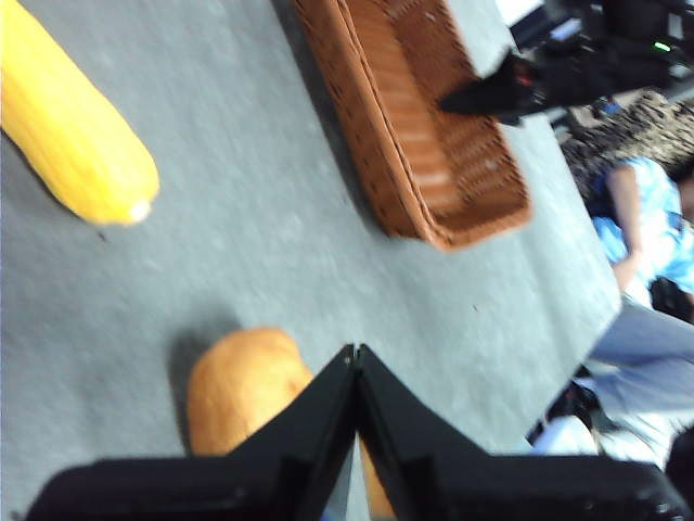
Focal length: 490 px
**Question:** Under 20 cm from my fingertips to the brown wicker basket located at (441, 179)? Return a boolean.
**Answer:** false

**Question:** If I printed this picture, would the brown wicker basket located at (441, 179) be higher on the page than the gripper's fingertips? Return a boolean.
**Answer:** true

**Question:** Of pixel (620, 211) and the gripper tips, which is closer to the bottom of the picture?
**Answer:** the gripper tips

